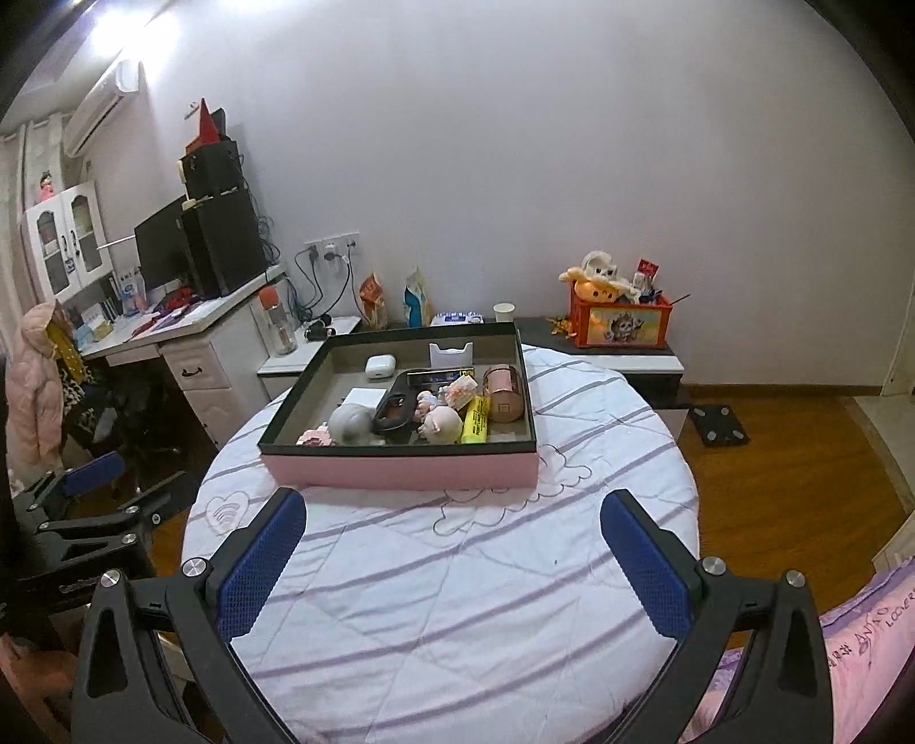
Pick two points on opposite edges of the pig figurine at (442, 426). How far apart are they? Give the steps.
True size ≈ 4.0 cm
Edge pixels: (424, 417), (460, 435)
Size in the image = √((460 − 424)² + (435 − 417)²) = 40 px
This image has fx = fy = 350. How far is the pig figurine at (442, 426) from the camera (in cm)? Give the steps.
Distance = focal length × true size / size in the image = 350 × 4.0 / 40 = 35.0 cm
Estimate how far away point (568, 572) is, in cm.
24.5
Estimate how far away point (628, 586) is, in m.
0.22
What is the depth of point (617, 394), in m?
0.41
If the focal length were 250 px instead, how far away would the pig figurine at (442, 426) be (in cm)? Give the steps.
Distance = focal length × true size / size in the image = 250 × 4.0 / 40 = 25.0 cm
